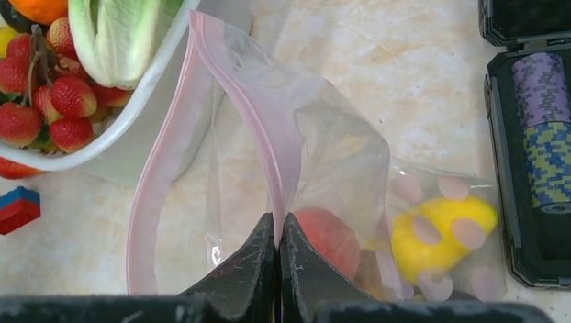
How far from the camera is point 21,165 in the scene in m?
0.55

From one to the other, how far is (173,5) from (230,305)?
0.37 metres

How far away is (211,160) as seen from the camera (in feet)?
1.56

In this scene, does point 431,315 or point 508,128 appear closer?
point 431,315

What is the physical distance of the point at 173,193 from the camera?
0.49 m

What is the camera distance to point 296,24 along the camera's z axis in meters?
0.53

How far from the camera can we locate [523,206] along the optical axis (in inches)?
12.23

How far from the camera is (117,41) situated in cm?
35.1

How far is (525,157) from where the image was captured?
322mm

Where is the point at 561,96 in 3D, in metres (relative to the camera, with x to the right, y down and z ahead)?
(0.225, -0.053, 0.319)

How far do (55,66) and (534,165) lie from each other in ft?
1.41

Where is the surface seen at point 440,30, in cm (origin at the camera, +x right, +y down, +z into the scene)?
(17.9, -15.1, 45.7)

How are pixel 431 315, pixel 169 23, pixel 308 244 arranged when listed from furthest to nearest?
1. pixel 169 23
2. pixel 308 244
3. pixel 431 315

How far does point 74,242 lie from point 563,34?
58.6 cm

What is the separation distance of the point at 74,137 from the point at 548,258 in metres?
0.42

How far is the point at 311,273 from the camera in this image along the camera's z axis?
3.51 inches

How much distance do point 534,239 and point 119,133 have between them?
0.35 m

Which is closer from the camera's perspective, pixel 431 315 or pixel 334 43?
pixel 431 315

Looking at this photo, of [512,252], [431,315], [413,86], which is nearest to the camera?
[431,315]

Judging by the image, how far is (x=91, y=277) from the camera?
479mm

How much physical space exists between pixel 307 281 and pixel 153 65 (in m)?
0.32

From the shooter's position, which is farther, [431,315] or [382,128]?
[382,128]

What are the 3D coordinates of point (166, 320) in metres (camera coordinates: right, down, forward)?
(-0.010, 0.013, 0.032)
